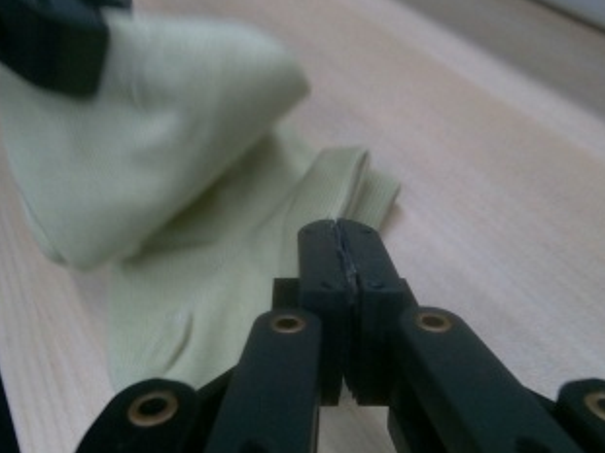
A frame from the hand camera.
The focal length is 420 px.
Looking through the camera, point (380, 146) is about 15 centimeters away.
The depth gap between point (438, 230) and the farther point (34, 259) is 3 centimeters.
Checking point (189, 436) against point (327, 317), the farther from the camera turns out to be point (327, 317).
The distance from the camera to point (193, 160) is 11 centimeters.
